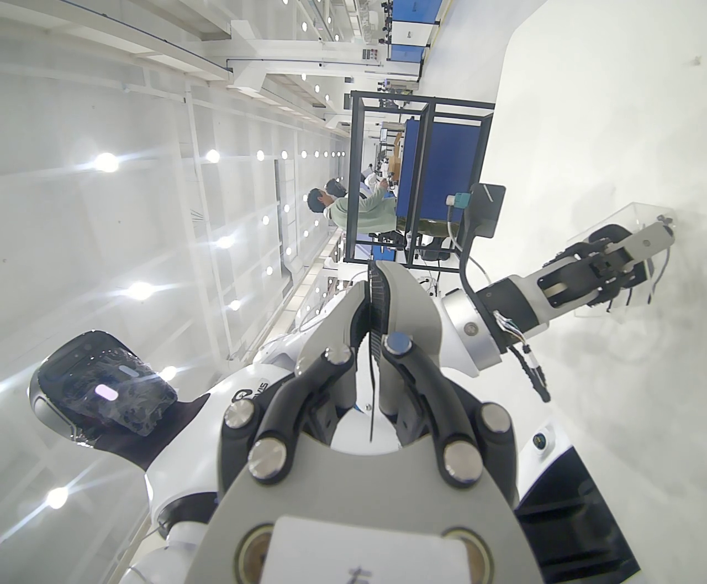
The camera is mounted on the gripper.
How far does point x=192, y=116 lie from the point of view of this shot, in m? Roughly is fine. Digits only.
3.70
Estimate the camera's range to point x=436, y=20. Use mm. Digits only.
4251
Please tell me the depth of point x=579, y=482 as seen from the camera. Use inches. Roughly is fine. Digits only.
27
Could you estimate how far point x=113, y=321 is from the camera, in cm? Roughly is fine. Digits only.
295
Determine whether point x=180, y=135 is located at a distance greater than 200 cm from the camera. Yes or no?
yes
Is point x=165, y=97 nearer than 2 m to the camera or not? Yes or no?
no
